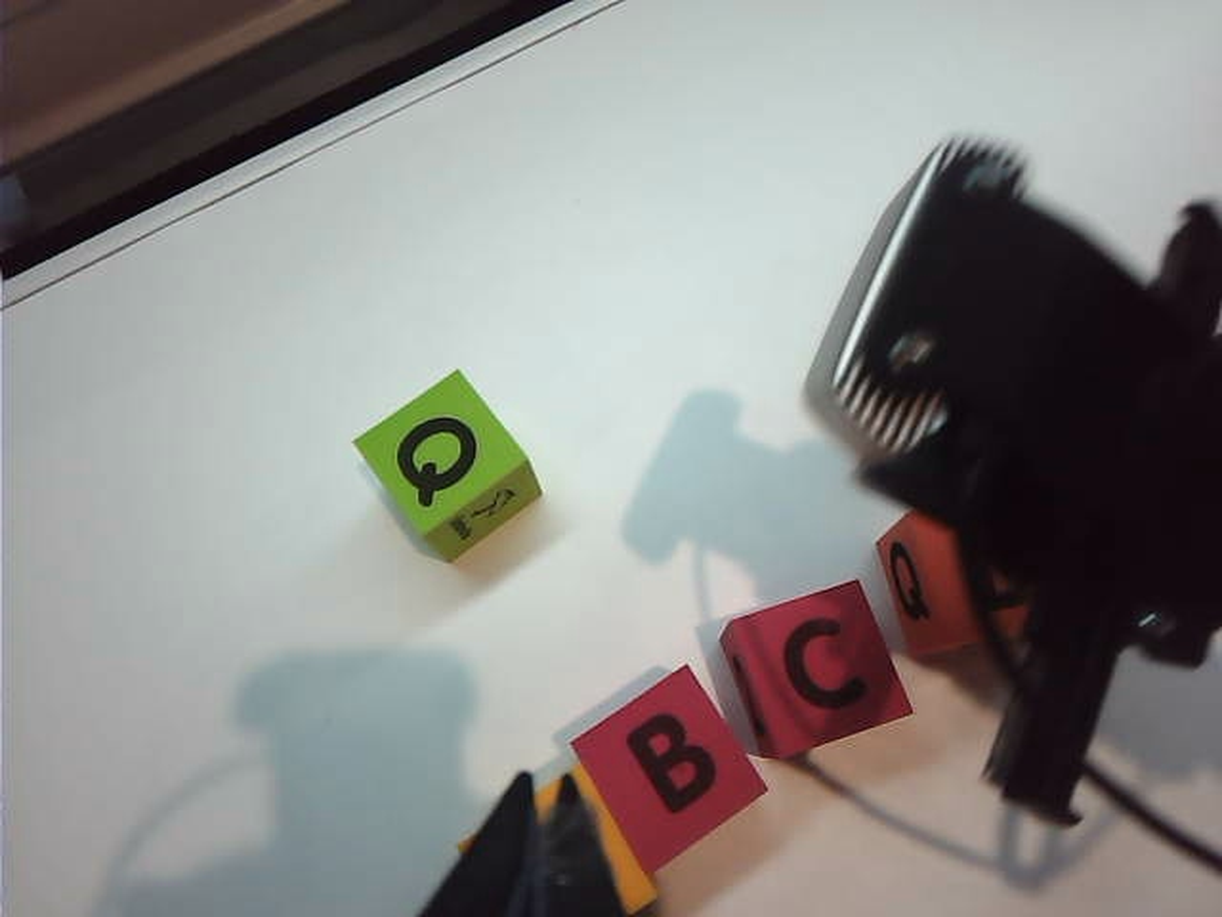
Prompt: If the lime-green cube at (451, 467) got shoved away from the orange block at (919, 553), would it move to the right from the camera's view?
Response: no

Prompt: Which way would a fan aimed from the lime-green cube at (451, 467) at the orange block at (919, 553) push the air, right or left as seen by the camera?
Response: right

